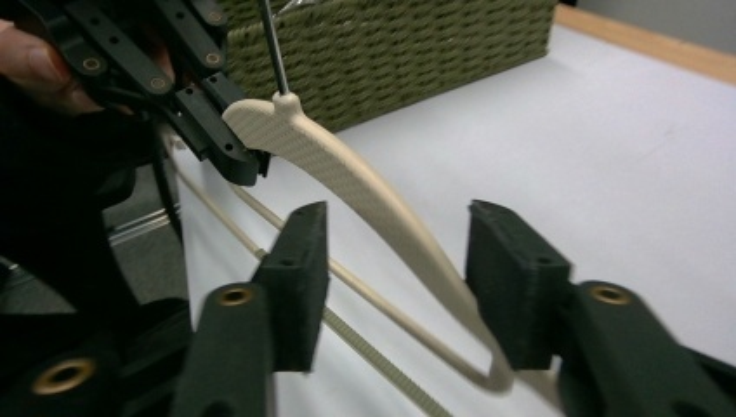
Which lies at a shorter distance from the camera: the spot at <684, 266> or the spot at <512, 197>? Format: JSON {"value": "spot at <684, 266>"}
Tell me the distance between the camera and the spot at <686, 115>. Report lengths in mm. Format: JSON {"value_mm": 323}
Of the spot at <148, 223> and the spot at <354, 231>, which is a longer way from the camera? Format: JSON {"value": "spot at <148, 223>"}
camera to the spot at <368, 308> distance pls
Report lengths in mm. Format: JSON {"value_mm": 240}
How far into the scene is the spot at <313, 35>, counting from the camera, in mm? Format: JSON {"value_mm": 321}
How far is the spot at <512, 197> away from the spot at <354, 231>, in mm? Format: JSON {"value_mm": 124}
